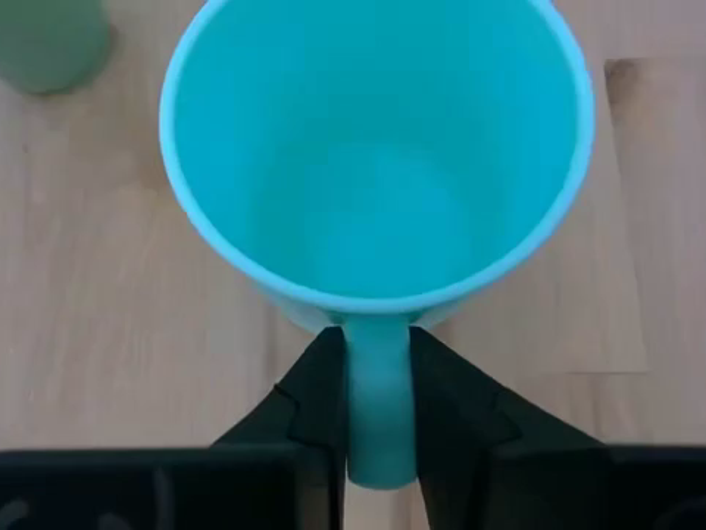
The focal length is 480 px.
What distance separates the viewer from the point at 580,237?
189 mm

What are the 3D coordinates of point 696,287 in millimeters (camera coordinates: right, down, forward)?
(128, 9, 182)

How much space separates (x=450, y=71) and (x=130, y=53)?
0.17m

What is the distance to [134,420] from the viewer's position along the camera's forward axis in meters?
0.17

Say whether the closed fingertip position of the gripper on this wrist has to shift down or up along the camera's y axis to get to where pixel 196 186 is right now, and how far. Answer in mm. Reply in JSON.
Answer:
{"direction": "up", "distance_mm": 36}

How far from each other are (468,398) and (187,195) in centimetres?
6.0

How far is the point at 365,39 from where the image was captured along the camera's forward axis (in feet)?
0.40

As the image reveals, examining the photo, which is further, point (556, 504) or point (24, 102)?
point (24, 102)

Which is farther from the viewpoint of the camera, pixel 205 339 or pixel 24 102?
pixel 24 102

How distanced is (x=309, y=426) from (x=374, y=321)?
0.04m

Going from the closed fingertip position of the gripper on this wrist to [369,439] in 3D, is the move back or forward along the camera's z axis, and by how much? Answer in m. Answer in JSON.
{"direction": "back", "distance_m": 0.018}

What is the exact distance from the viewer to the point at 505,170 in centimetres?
12.5

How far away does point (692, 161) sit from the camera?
0.643ft

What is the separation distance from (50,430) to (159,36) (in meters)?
0.18

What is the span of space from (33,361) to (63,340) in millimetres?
14

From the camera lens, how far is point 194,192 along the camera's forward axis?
9.3cm

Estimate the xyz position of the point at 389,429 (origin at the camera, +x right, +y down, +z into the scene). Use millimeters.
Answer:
(7, 31, 91)

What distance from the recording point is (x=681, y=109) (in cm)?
20.2

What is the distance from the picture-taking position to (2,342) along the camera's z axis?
185 mm

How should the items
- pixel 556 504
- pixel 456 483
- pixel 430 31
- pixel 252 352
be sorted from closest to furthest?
pixel 556 504
pixel 456 483
pixel 430 31
pixel 252 352

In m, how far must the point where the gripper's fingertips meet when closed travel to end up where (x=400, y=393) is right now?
0.02

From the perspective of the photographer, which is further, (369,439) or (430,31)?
(430,31)

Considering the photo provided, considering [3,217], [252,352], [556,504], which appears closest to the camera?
[556,504]

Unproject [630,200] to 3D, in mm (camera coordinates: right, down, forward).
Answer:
(109, -25, 192)

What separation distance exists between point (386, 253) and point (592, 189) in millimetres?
96

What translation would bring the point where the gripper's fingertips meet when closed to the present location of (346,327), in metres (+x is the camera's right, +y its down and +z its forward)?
(-0.007, -0.007, -0.013)

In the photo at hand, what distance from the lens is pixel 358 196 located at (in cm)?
15.9
